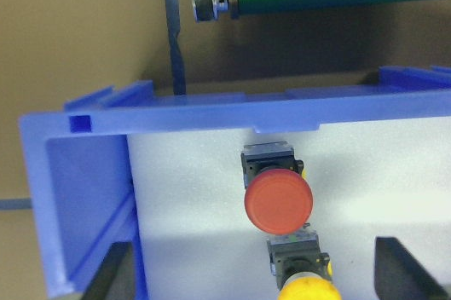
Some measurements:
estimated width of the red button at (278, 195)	3.9 centimetres
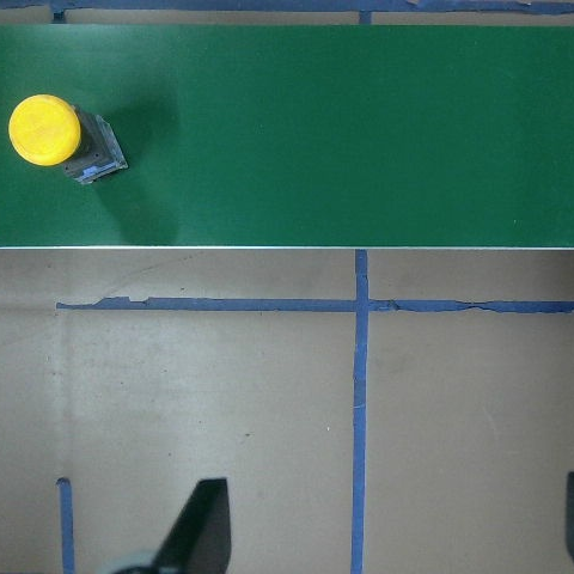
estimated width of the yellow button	3.8 centimetres
